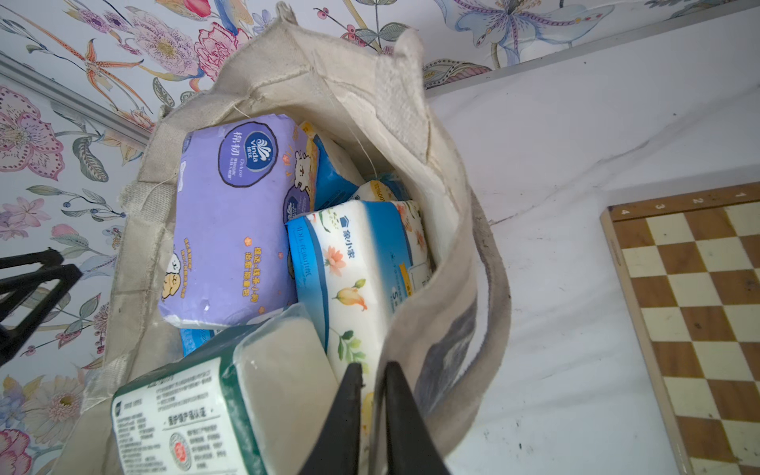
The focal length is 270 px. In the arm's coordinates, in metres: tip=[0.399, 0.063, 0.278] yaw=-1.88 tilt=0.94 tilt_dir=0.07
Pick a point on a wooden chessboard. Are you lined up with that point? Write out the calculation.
Wooden chessboard: at (684, 241)
Where the gripper would land if it went straight down: (473, 354)
Error right in the image ≈ 0.198 m
Error up in the image ≈ 0.091 m
Image right, in the arm's axes = (cos(yaw), sin(yaw)) = (cos(-1.88), sin(-1.88)) = (-0.304, -0.953)
Image up, in the arm's axes = (-sin(yaw), cos(yaw)) = (0.953, -0.304)
Move = error right · image right + error up · image up = 0.198 · (-0.304, -0.953) + 0.091 · (0.953, -0.304) = (0.027, -0.216) m
Goal = tip + move = (0.399, 0.063) + (0.027, -0.216) = (0.426, -0.153) m
Distance to move = √(0.027² + (-0.216)²) = 0.218 m
Lined up (within 0.02 m)? 0.218 ≥ 0.02, so no
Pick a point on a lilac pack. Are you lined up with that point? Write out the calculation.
Lilac pack: at (246, 177)
Where the gripper would land if it went straight down: (473, 354)
Error right in the image ≈ -0.094 m
Error up in the image ≈ 0.106 m
Image right, in the arm's axes = (cos(yaw), sin(yaw)) = (cos(-1.88), sin(-1.88)) = (-0.304, -0.953)
Image up, in the arm's axes = (-sin(yaw), cos(yaw)) = (0.953, -0.304)
Move = error right · image right + error up · image up = -0.094 · (-0.304, -0.953) + 0.106 · (0.953, -0.304) = (0.130, 0.057) m
Goal = tip + move = (0.399, 0.063) + (0.130, 0.057) = (0.529, 0.120) m
Distance to move = √(0.130² + 0.057²) = 0.142 m
Lined up (within 0.02 m)? 0.142 ≥ 0.02, so no
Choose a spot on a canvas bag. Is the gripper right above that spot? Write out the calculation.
Canvas bag: at (299, 73)
Where the gripper would land if it went straight down: (473, 354)
Error right in the image ≈ -0.051 m
Error up in the image ≈ 0.163 m
Image right, in the arm's axes = (cos(yaw), sin(yaw)) = (cos(-1.88), sin(-1.88)) = (-0.304, -0.953)
Image up, in the arm's axes = (-sin(yaw), cos(yaw)) = (0.953, -0.304)
Move = error right · image right + error up · image up = -0.051 · (-0.304, -0.953) + 0.163 · (0.953, -0.304) = (0.171, -0.001) m
Goal = tip + move = (0.399, 0.063) + (0.171, -0.001) = (0.570, 0.062) m
Distance to move = √(0.171² + (-0.001)²) = 0.171 m
Lined up (within 0.02 m)? 0.171 ≥ 0.02, so no
